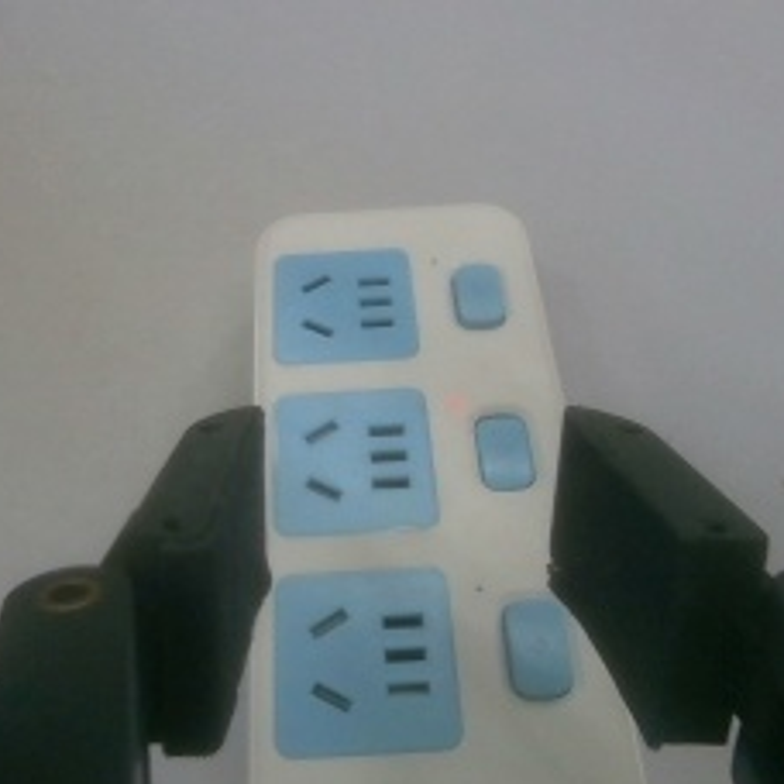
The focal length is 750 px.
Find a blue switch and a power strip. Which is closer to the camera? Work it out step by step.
Blue switch: at (500, 434), depth: about 16.2 cm
Power strip: at (441, 716), depth: about 13.4 cm
Compare the depths: 13.4 < 16.2
Closer to the camera: power strip
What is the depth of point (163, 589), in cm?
7.1
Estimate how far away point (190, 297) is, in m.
0.220
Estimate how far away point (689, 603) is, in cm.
7.0
